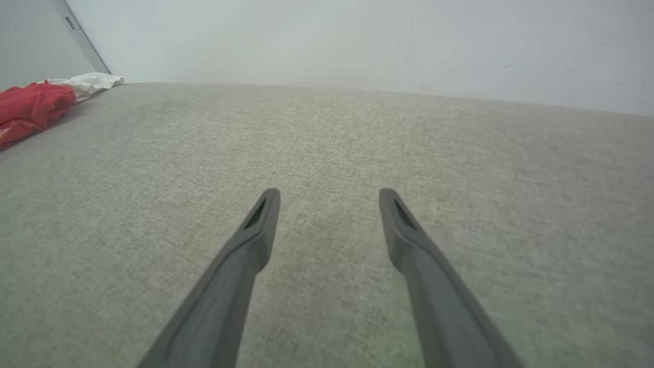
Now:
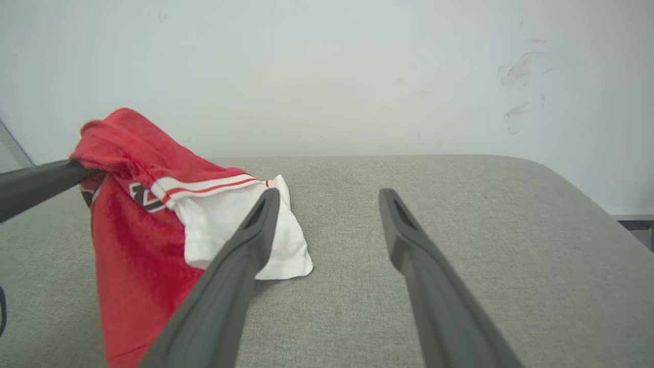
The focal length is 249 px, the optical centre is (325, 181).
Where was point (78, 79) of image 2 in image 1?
out of view
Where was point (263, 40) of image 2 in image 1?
out of view
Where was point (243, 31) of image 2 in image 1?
out of view
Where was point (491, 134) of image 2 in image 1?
out of view
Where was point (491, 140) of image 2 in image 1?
out of view
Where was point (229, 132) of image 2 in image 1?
[313, 54]
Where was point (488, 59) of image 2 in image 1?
out of view
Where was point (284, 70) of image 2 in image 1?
out of view
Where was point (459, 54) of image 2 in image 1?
out of view
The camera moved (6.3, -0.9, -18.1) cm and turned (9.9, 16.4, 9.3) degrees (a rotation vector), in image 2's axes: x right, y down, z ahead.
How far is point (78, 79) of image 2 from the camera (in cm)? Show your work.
Match in image 1: out of view, so can't triangulate
Estimated depth ~ 58.9 cm
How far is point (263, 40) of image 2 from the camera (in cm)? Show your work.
Match in image 1: out of view, so can't triangulate
Estimated depth ~ 50.8 cm
